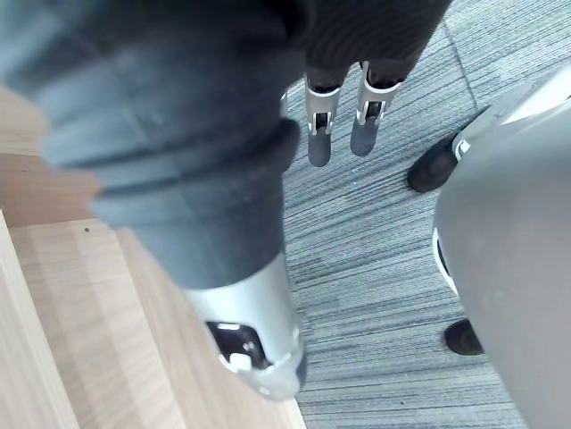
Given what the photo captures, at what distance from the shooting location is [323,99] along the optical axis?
0.12m

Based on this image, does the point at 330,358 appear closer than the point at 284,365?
No

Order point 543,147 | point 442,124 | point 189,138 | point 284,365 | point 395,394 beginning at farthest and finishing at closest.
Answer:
point 395,394 > point 442,124 > point 543,147 > point 284,365 > point 189,138

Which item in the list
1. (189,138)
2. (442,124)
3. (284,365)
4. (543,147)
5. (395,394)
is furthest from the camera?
(395,394)

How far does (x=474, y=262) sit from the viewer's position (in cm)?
10.3

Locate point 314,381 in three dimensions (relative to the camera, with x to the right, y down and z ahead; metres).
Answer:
(0.094, 0.394, 0.682)

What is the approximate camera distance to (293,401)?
2.302ft

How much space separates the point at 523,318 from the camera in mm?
83

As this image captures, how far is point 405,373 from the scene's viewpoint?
58.5 cm

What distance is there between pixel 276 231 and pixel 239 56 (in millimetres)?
32

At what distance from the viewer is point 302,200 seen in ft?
2.07

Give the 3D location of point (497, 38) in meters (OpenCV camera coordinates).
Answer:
(0.376, -0.317, 0.451)

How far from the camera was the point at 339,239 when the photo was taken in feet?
2.00

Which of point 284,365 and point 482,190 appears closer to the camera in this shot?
point 284,365

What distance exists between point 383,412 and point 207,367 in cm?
44.1

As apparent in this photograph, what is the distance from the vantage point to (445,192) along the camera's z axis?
13.5cm

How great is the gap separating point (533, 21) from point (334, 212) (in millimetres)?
461

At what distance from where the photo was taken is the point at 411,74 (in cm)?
51.2

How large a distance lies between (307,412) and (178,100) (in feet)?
2.75

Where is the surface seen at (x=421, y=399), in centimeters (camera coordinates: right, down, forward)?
(31.1, 37.6, 57.8)

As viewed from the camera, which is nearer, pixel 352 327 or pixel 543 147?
pixel 543 147

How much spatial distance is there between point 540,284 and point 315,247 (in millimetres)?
557

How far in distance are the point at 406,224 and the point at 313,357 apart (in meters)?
0.39
